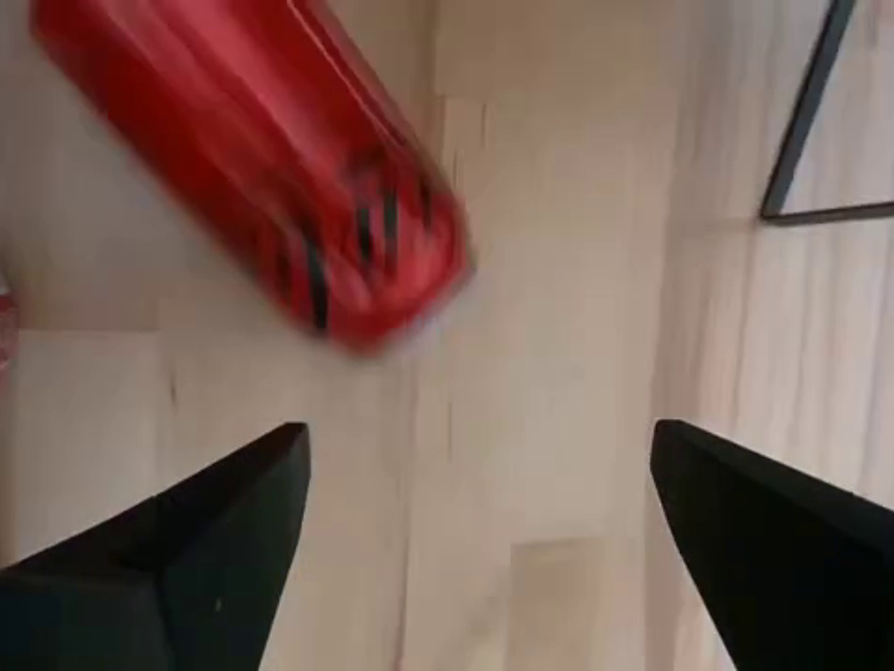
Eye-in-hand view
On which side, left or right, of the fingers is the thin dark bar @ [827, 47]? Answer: right
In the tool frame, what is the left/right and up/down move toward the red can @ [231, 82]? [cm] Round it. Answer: left by 6 / up by 6
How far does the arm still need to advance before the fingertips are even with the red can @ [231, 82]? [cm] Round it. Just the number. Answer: 6
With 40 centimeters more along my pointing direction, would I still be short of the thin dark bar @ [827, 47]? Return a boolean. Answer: false
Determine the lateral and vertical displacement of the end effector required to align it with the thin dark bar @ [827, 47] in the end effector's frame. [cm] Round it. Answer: right by 18 / up by 9
